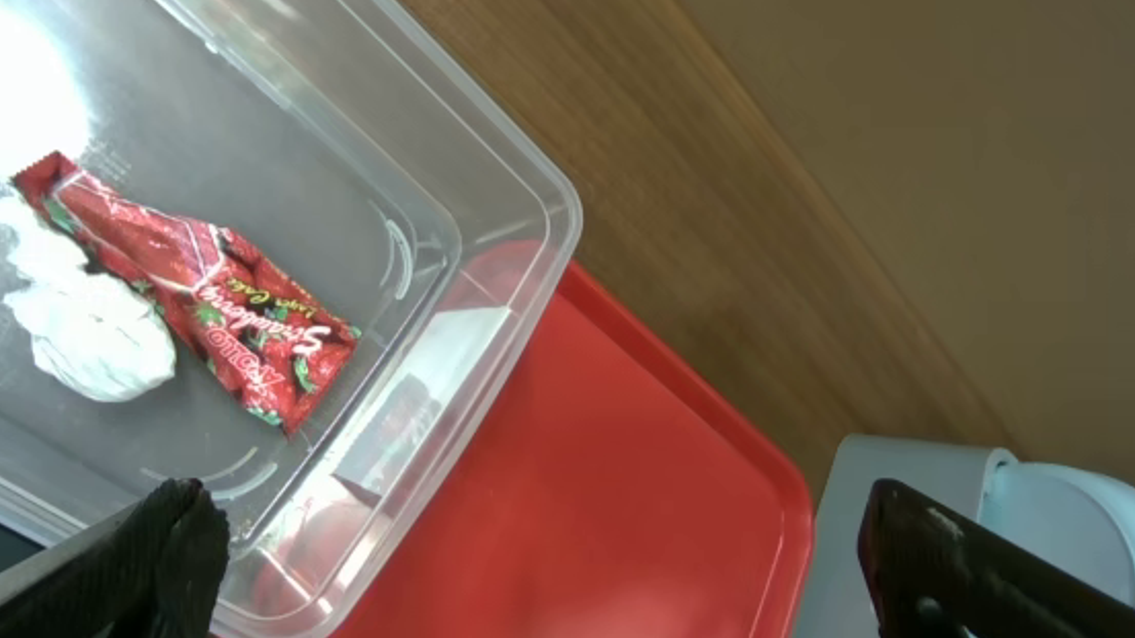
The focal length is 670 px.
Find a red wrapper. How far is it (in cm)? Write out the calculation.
Pixel: (276, 345)
Opposite edges: (46, 159), (326, 390)
Size in pixels = √((326 - 46)² + (390 - 159)²) = 363 px
Actual size ≈ 13.5 cm
Depth = focal length · actual size / size in pixels = 670 · 13.5 / 363 = 24.9 cm
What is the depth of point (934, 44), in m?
0.42
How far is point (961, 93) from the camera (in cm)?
43.3
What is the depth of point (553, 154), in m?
0.39
